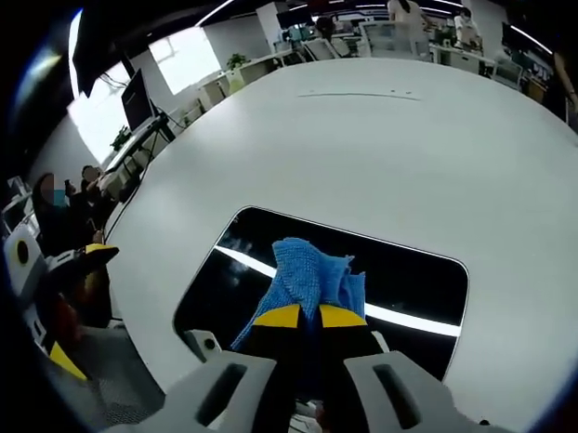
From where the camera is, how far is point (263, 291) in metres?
0.151

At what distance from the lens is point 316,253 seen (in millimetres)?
120

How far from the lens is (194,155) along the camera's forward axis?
1.309ft

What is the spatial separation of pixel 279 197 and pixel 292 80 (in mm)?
616

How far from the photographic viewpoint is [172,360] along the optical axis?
0.433ft

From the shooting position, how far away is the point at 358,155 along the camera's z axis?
0.733ft

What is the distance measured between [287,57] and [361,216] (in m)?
4.038

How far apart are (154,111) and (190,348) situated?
82.8cm

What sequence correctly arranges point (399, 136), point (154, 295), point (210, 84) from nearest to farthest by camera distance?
point (154, 295) → point (399, 136) → point (210, 84)

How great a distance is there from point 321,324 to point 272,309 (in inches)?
1.07

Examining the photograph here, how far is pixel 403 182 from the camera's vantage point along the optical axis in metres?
0.177

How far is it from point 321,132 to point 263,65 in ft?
13.013

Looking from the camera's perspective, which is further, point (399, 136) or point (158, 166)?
point (158, 166)

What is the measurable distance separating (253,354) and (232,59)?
4759mm

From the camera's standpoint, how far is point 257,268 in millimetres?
167

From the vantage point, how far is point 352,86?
15.67 inches

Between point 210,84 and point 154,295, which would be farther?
point 210,84

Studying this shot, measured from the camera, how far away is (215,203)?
0.828 ft

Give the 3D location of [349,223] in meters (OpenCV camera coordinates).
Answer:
(0.054, 0.006, 0.169)

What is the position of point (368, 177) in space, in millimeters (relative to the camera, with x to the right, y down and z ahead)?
(85, -42, 195)

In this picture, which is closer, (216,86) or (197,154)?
(197,154)

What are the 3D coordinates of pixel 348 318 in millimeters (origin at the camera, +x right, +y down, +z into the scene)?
(29, 51, 85)

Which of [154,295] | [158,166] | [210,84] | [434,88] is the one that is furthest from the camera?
[210,84]
